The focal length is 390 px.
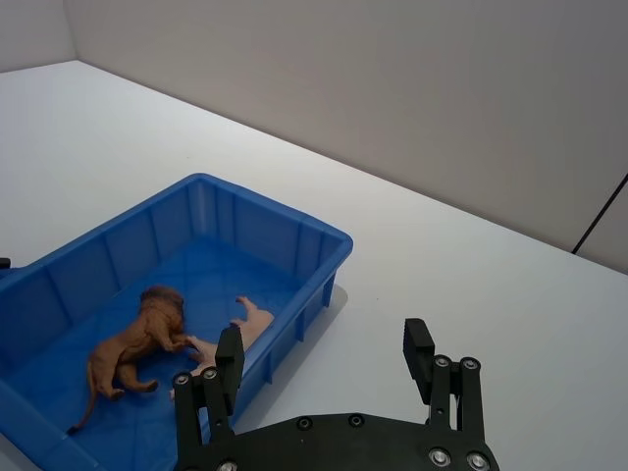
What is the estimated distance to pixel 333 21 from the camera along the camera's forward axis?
1.636 feet

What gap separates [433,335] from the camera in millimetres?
348

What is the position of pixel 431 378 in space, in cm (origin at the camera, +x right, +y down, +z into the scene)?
(4.5, 5.3, 14.5)

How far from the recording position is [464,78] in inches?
17.64

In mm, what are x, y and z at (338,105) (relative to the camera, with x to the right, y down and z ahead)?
(38, -188, 555)

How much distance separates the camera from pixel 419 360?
15.1 centimetres

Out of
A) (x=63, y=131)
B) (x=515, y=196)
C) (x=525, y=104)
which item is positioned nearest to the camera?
(x=525, y=104)

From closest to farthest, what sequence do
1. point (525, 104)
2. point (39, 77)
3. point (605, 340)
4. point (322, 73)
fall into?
point (605, 340) < point (525, 104) < point (322, 73) < point (39, 77)

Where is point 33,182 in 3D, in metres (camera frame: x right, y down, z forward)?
(-0.344, -0.067, 0.474)

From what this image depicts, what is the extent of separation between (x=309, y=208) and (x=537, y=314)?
0.900ft

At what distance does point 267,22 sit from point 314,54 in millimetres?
88

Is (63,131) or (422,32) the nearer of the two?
(422,32)

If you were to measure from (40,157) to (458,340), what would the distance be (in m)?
0.564

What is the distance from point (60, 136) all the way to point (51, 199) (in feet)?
0.550

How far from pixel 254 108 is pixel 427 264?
1.290ft

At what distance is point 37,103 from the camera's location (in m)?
0.637

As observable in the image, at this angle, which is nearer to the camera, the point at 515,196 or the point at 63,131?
the point at 515,196

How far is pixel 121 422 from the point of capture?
0.261 metres

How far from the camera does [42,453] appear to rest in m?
0.182

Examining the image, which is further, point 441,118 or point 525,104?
point 441,118

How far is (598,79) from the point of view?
1.259 feet

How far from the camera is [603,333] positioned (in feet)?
1.220

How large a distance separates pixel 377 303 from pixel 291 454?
276 mm
